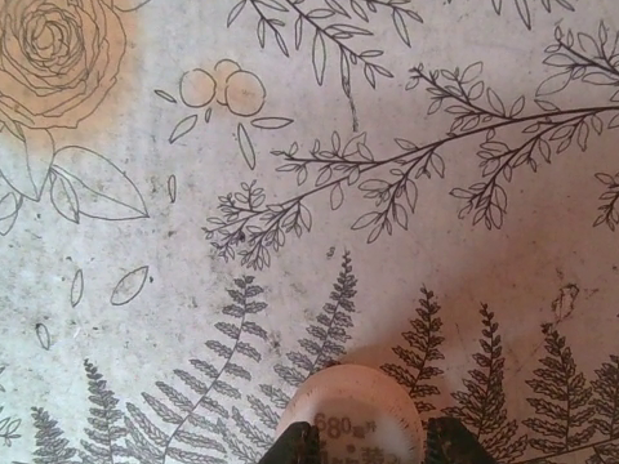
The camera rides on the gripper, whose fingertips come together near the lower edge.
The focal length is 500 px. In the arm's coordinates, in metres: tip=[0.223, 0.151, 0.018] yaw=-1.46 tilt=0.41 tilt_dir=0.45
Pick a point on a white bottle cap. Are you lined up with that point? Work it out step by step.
White bottle cap: at (365, 416)
Spot straight below the gripper: (373, 443)
Offset right in the image ≈ -0.001 m
Offset up in the image ≈ 0.005 m
Image right, in the arm's axes = (cos(yaw), sin(yaw)) = (cos(-1.46), sin(-1.46)) = (0.111, -0.994)
Image up, in the arm's axes = (-sin(yaw), cos(yaw)) = (0.994, 0.111)
Move = offset right × image right + offset up × image up = -0.001 × (0.111, -0.994) + 0.005 × (0.994, 0.111) = (0.005, 0.002) m
New position = tip + move = (0.223, 0.151) + (0.005, 0.002) = (0.228, 0.153) m
Distance to move = √(0.005² + 0.002²) = 0.005 m
Lined up (within 0.02 m)? 0.005 < 0.02, so yes
